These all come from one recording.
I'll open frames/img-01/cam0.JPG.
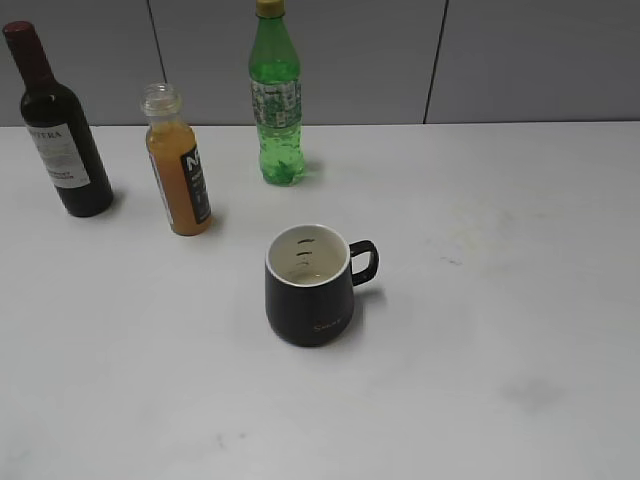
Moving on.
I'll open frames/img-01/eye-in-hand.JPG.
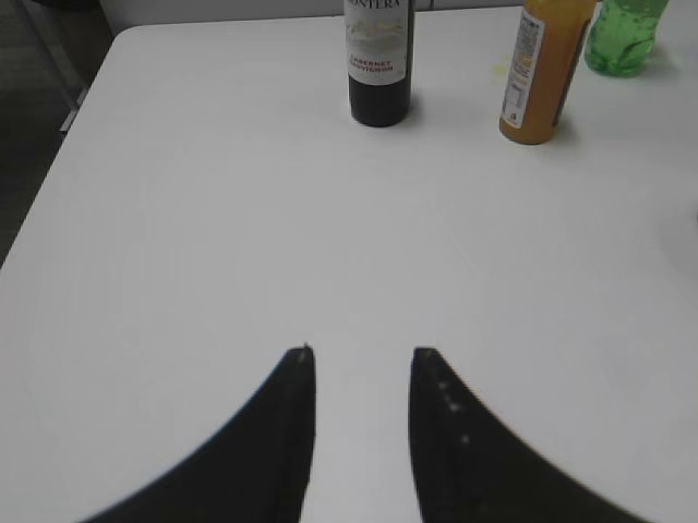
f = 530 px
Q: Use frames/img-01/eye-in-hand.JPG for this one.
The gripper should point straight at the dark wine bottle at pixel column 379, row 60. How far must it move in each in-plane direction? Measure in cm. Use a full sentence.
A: The lateral and vertical move bringing the gripper in line with the dark wine bottle at pixel column 379, row 60 is 1.9 cm to the right and 6.0 cm up.
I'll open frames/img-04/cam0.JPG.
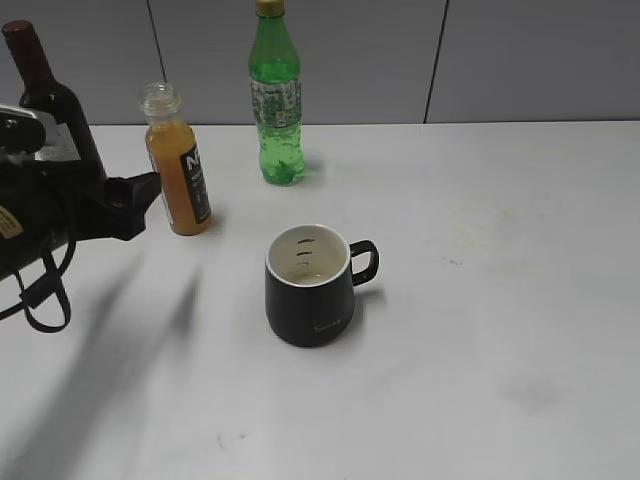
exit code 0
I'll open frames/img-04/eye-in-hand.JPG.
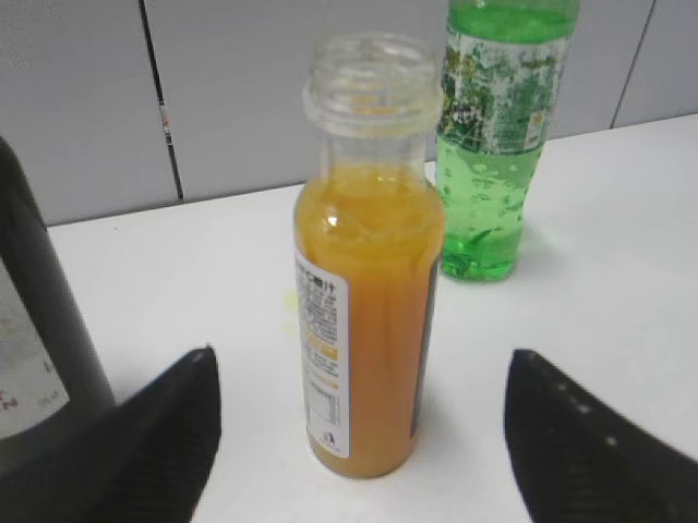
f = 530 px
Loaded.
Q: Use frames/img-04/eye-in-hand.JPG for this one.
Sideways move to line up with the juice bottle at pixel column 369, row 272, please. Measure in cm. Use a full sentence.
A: The arm's lateral step to align the jaws with the juice bottle at pixel column 369, row 272 is 0.3 cm to the right.
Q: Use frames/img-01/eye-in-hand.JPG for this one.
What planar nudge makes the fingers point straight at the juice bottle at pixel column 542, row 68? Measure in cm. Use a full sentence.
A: Aligning the claw with the juice bottle at pixel column 542, row 68 in the gripper's frame takes 15.0 cm to the right and 5.5 cm up.
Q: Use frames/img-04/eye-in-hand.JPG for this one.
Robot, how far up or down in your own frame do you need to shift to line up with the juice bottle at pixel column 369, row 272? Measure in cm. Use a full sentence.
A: In tool coordinates, the vertical delta from the gripper's pointing axis to the juice bottle at pixel column 369, row 272 is 0.5 cm up.
